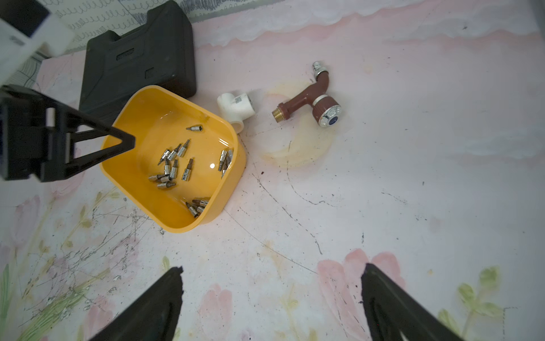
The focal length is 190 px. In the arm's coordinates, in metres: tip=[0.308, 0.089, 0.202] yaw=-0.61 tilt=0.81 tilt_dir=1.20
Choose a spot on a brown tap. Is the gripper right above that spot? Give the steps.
Brown tap: at (315, 100)
Going straight down, the gripper lands at: (301, 248)
Gap right in the picture ≈ 0.031 m
Gap up in the picture ≈ 0.195 m
Picture right, in the arm's axes = (cos(yaw), sin(yaw)) = (cos(-0.61), sin(-0.61)) = (0.820, -0.573)
Picture up, in the arm's axes = (-sin(yaw), cos(yaw)) = (0.573, 0.820)
Move = gap right × picture right + gap up × picture up = 0.031 × (0.820, -0.573) + 0.195 × (0.573, 0.820) = (0.137, 0.142) m
New position = tip + move = (0.308, 0.089) + (0.137, 0.142) = (0.445, 0.231) m
Distance to move = √(0.137² + 0.142²) = 0.197 m
Lined up (within 0.02 m)? 0.197 ≥ 0.02, so no
